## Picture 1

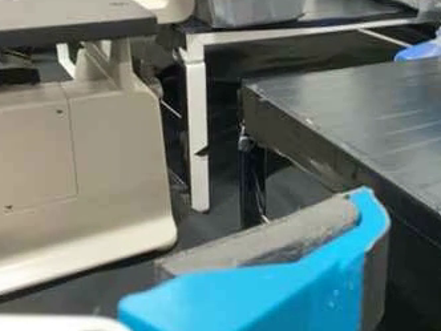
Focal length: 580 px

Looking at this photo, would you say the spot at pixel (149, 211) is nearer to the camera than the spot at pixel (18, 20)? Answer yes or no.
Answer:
no
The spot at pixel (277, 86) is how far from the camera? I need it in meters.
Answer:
0.322 meters
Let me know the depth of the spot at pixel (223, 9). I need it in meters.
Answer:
0.424 meters
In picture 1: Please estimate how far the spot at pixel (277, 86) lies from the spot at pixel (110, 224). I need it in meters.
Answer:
0.187 meters
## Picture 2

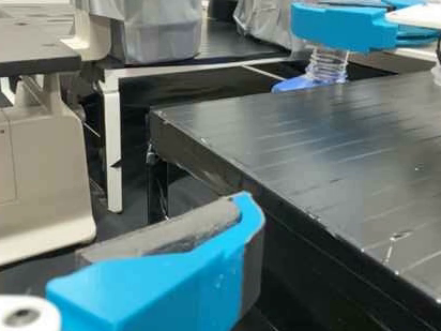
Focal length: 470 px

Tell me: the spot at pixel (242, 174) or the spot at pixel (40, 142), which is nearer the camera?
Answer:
the spot at pixel (242, 174)
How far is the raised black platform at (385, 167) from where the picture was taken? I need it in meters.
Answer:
0.258 meters
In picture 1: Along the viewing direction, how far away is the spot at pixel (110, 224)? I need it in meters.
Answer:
0.445 meters
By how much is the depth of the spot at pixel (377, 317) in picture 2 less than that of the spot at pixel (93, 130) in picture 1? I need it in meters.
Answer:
0.227 meters
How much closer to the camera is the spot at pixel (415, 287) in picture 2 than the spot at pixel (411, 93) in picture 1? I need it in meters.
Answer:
0.136 meters
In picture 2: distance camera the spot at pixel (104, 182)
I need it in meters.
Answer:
0.484 meters
